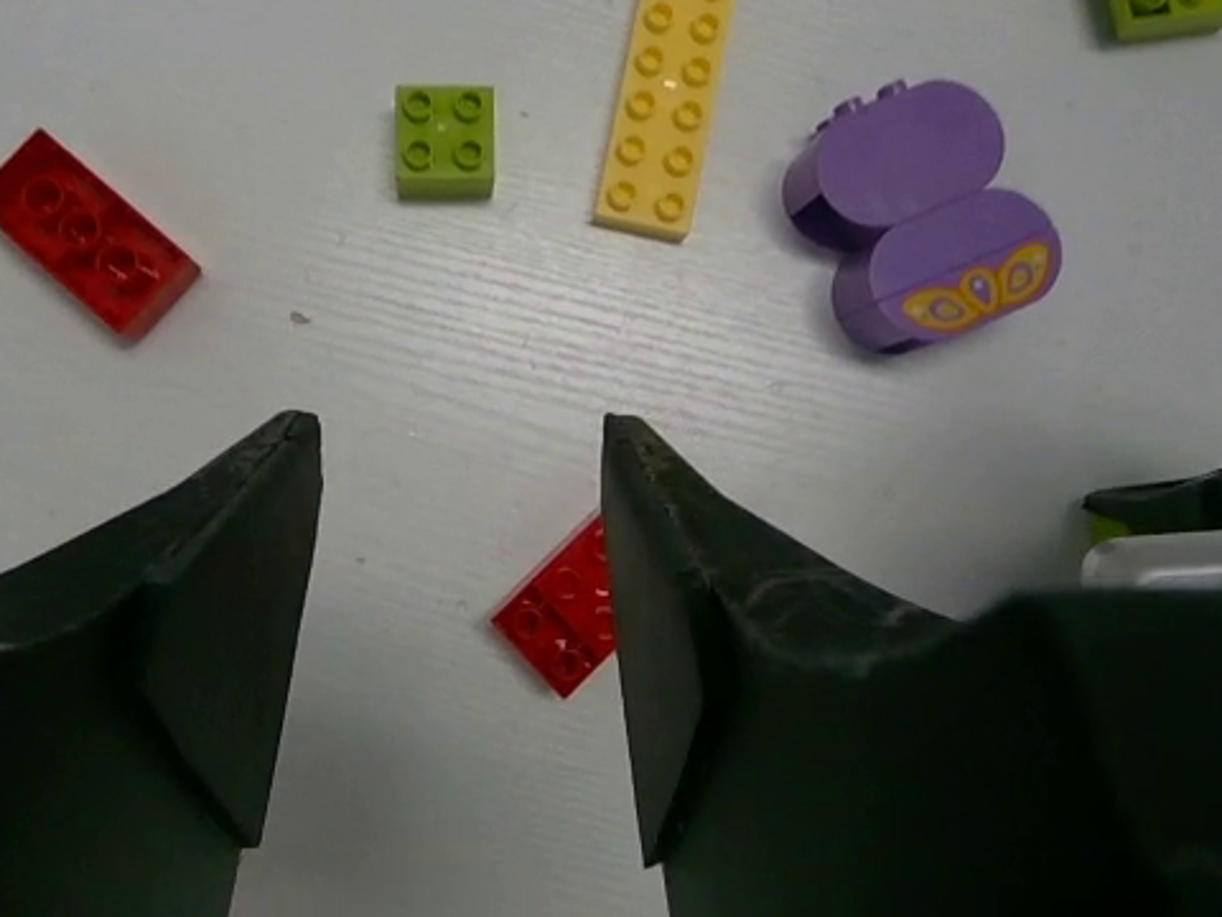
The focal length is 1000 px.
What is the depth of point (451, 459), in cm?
32.0
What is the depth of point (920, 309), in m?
0.302
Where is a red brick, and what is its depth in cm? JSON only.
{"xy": [561, 615], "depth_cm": 29.5}
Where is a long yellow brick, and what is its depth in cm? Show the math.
Location: (665, 95)
Opposite edges: (619, 88), (712, 107)
Size in the image = sqrt((712 - 619)**2 + (107 - 88)**2) = 95 px
Actual size ~ 3.1 cm
Distance from the camera = focal length * actual size / size in the image = 1000 * 3.1 / 95 = 32.6 cm
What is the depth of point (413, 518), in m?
0.317
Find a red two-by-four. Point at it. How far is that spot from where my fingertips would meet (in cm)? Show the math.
Where the fingertips would meet: pixel (456, 436), depth ~ 14.9 cm
Red two-by-four: pixel (87, 230), depth ~ 31.2 cm
Ahead = object depth - fingertip depth = 31.2 - 14.9 = 16.3 cm
Right of the fingertips ~ -12.1 cm
Down from the fingertips ~ -4.6 cm
Straight-line distance = sqrt(ahead**2 + right**2 + down**2) = sqrt(16.3**2 + (-12.1)**2 + (-4.6)**2) = 20.8 cm
